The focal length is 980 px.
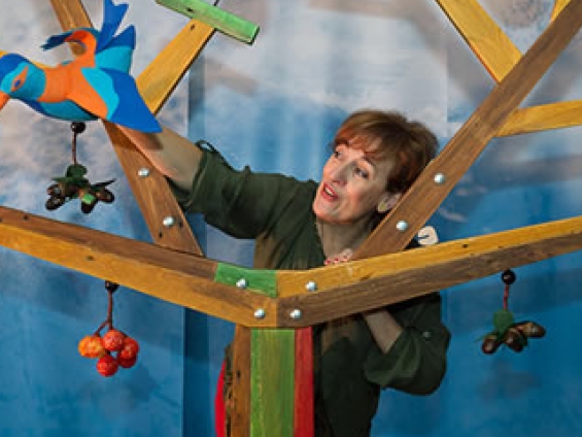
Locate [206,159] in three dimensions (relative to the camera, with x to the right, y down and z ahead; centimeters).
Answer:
(-14, -9, 157)

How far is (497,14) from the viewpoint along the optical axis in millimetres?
2301

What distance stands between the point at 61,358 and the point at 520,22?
1.32m

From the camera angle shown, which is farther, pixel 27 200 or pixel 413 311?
pixel 27 200

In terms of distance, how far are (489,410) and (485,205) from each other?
19.0 inches

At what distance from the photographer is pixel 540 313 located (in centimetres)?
229

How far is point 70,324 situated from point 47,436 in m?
0.25

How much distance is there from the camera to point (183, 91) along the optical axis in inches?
86.8

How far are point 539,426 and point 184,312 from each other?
873 millimetres

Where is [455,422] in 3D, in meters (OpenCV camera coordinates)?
(0.39, 0.48, 2.29)

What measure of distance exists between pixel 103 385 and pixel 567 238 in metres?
1.16

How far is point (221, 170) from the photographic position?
5.21 ft

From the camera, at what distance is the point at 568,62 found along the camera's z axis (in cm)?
230

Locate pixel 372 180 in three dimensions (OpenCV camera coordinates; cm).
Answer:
(14, -6, 162)

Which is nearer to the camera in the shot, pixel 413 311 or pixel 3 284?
pixel 413 311

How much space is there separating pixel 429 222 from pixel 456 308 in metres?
0.21

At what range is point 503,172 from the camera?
7.56ft

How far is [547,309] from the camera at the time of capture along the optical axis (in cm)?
229

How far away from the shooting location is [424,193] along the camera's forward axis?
4.88ft

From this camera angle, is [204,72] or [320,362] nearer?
[320,362]

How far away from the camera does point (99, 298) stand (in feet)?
7.28
